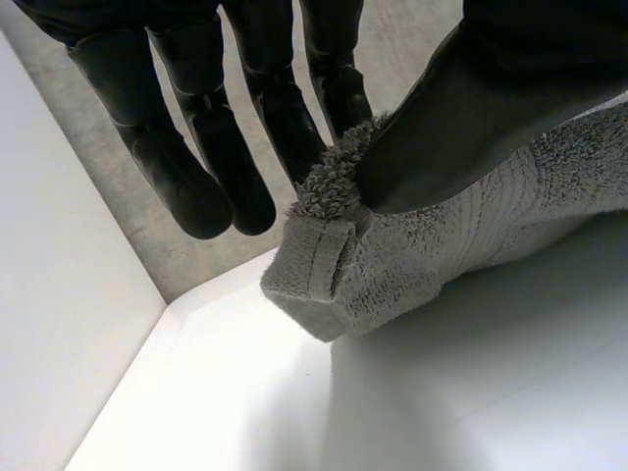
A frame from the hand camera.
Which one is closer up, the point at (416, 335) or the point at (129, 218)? point at (416, 335)
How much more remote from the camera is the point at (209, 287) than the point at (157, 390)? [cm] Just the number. 27.2
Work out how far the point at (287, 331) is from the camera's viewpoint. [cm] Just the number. 34.7
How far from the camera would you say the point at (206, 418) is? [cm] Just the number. 28.1
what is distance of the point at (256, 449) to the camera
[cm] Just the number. 22.4
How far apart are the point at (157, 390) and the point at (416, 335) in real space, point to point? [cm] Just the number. 26.1
